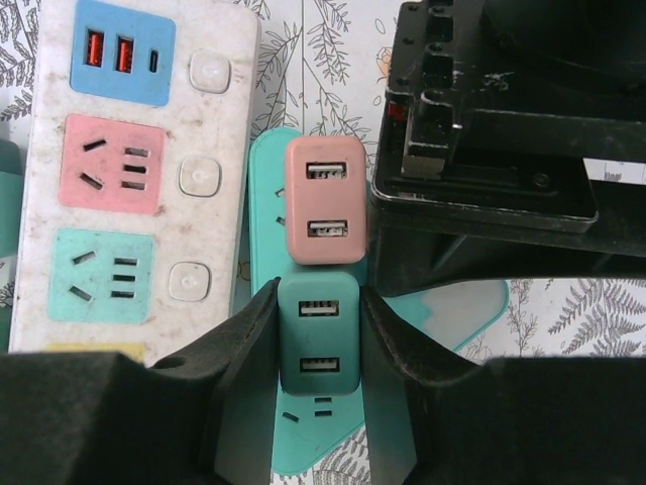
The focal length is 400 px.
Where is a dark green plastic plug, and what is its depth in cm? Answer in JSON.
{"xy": [318, 349], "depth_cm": 12.3}
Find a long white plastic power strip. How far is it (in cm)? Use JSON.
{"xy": [228, 122], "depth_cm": 16.0}
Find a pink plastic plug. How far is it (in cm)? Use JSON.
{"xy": [325, 202], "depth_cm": 12.3}
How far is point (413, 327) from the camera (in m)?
0.099
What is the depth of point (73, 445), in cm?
3.0
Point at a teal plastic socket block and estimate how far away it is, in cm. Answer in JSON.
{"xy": [264, 192], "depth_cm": 16.6}
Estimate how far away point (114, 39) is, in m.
0.146
